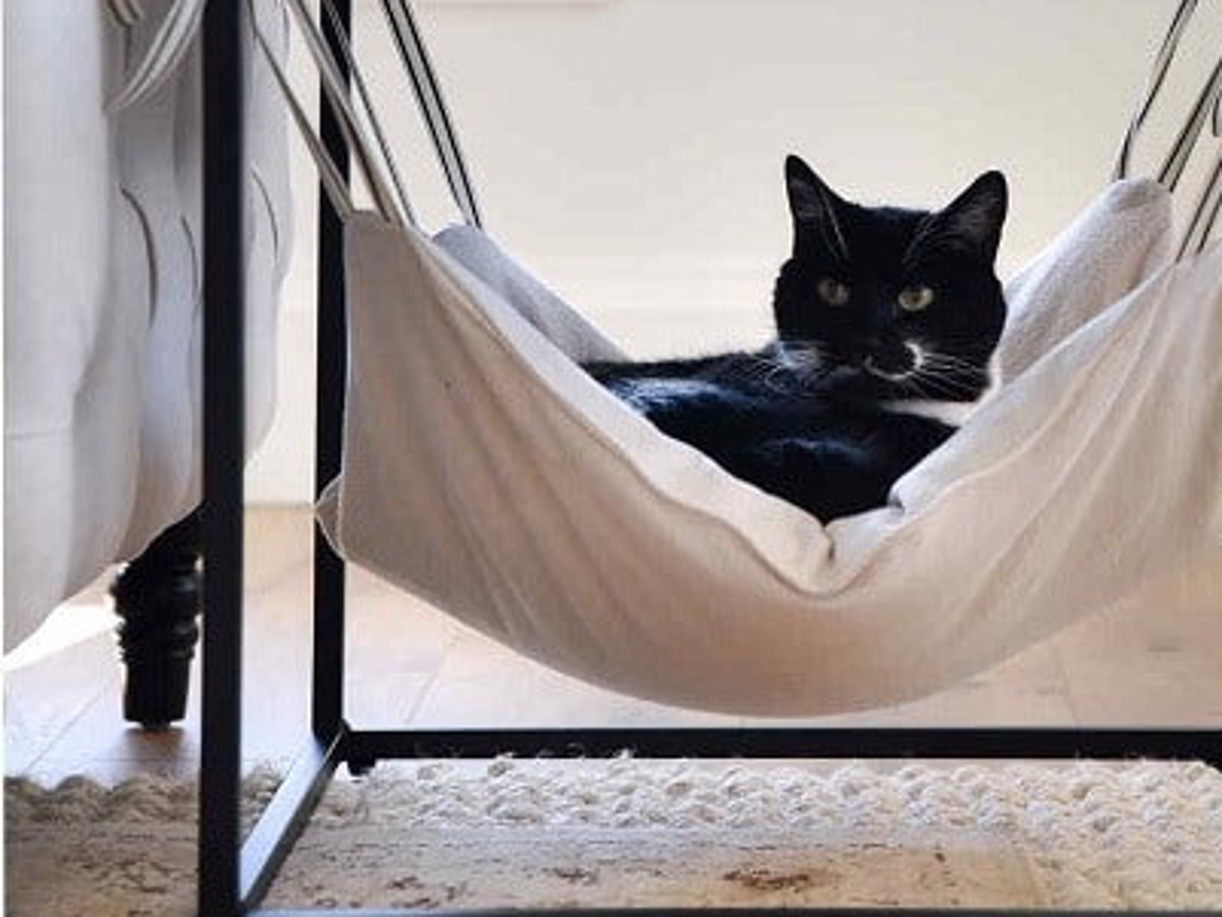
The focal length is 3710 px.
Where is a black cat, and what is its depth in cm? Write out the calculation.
Location: (845, 351)
Opposite edges: (714, 458), (1004, 217)
Apparent size = sqrt((1004 - 714)^2 + (458 - 217)^2) = 377 px
True size ≈ 16.3 cm
Depth = focal length * true size / apparent size = 3710 * 16.3 / 377 = 160.4 cm
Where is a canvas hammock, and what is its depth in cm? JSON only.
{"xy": [751, 562], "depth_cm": 133.8}
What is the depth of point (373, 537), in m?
1.385
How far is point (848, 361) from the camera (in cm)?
160.2
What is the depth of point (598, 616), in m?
1.364
